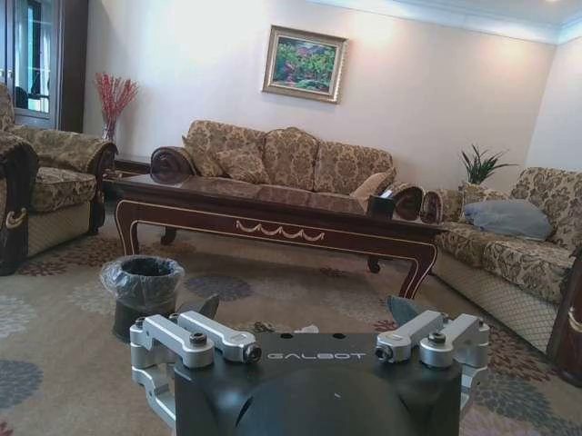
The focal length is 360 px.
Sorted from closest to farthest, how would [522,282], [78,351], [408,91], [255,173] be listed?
1. [78,351]
2. [522,282]
3. [255,173]
4. [408,91]

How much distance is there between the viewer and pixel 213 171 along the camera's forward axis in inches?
122.92

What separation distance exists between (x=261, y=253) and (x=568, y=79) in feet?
11.514

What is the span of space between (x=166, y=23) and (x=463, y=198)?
323.6 cm

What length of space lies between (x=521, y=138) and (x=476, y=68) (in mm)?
914

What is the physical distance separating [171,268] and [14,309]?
630 mm

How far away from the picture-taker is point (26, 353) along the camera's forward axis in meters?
1.136

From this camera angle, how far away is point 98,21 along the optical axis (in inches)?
138.61

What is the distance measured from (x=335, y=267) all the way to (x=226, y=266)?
81.0cm

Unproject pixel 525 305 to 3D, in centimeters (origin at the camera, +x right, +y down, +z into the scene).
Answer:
(118.3, 41.9, 175.5)

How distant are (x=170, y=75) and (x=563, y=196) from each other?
3548mm

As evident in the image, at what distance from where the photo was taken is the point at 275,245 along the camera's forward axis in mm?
2875

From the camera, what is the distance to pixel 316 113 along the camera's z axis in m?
3.755

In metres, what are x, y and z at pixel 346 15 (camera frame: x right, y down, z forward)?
(0.610, -2.089, 3.590)

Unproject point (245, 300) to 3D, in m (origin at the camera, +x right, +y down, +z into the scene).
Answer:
(-0.207, 0.401, 1.812)

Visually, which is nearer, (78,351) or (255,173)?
(78,351)

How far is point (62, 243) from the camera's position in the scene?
2199 mm

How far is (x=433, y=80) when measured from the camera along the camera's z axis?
3.728 metres

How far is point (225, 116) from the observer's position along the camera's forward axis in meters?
3.727

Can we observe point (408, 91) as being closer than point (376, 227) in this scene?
No

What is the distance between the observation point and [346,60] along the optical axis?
3.668m

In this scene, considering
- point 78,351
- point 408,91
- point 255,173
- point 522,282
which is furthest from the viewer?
point 408,91
